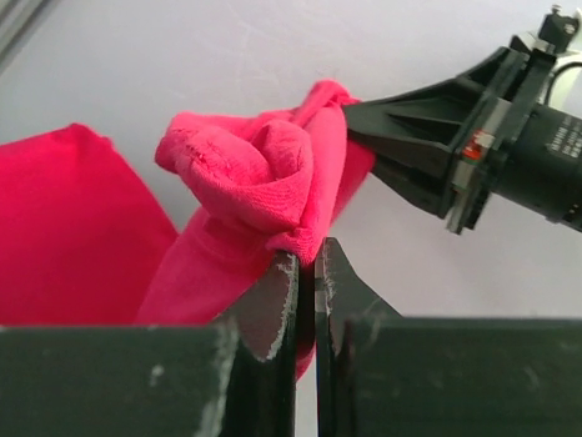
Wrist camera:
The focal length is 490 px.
The spot at column 4, row 227 lies at roughly 300 millimetres from the camera.
The spot at column 370, row 181 has a depth from the camera of 413 millimetres.
From the camera's viewpoint, the farther of the spot at column 48, row 18 and the spot at column 356, row 174 is the spot at column 48, row 18.
Looking through the camera, the spot at column 129, row 11 is about 468 millimetres away.
The depth of the spot at column 179, row 56 is 457 millimetres.
